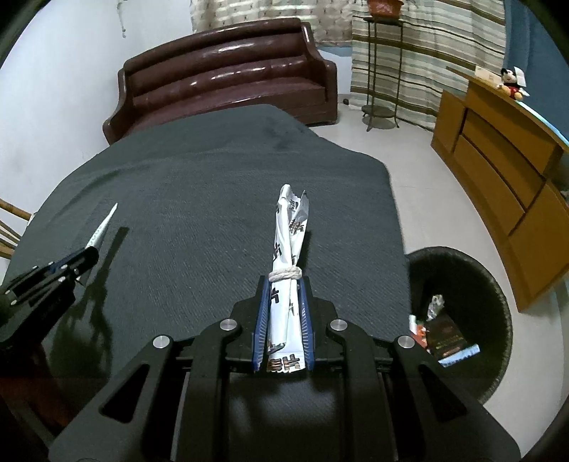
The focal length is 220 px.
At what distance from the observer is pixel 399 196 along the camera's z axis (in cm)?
99.6

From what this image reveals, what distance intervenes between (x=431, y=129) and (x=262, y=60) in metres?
1.573

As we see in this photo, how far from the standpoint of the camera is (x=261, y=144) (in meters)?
0.302

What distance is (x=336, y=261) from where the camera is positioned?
152 mm

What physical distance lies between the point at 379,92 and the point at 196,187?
1862mm

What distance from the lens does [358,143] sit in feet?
4.418

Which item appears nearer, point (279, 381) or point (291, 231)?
point (279, 381)

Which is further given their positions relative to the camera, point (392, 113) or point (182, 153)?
point (392, 113)

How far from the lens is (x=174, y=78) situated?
139.2 centimetres

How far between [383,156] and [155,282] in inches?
54.76

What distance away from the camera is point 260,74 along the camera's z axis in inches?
58.21

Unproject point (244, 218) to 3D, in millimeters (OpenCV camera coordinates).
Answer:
(-36, -10, 188)

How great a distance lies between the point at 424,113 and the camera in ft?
4.485

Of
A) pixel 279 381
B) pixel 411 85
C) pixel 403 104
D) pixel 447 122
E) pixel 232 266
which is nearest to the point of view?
pixel 279 381

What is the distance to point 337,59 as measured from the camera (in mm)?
1518

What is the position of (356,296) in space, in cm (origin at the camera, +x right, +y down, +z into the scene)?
(4.6, 4.3, 13.3)

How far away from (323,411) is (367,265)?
10.1 centimetres

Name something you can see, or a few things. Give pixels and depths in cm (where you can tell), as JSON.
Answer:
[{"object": "tied wrapper", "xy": [287, 256], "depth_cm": 12.3}, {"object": "grey worktop", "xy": [199, 199], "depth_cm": 21.2}, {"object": "bin", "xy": [494, 291]}]
